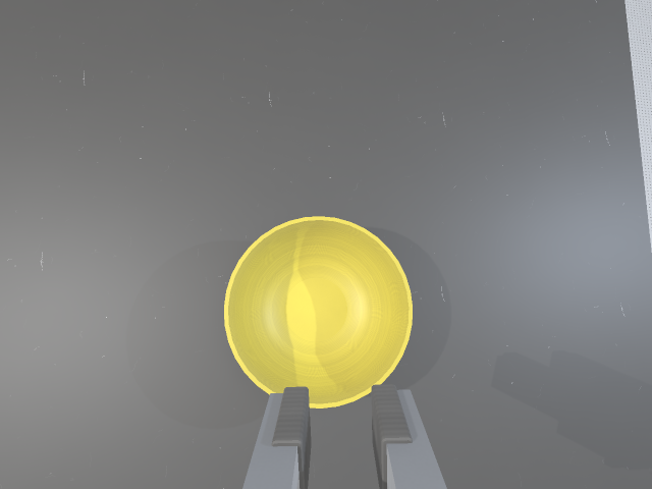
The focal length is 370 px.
### As seen in the photo, which lies farther from the camera: the surface at column 304, row 321 or the surface at column 412, row 134?
the surface at column 412, row 134

### Judging by depth only, is the surface at column 60, row 30 nearer to the viewer than the surface at column 95, row 378? Yes or no?
no

### Can you tell how far the surface at column 448, row 131 is from the camera? No need to be exact. Say it as you would aloud.
thirty-seven centimetres

### What is the depth value of the surface at column 26, row 212? No need to be exact. Say it as you would aloud.
thirty-two centimetres

### Camera-to-bowl near column 318, row 311 range? No need to be exact. Say it as you would aloud.
thirty-two centimetres

### What distance is the surface at column 153, row 223 from the camera at? No need to be exact. Say it as you would aloud.
thirty-three centimetres

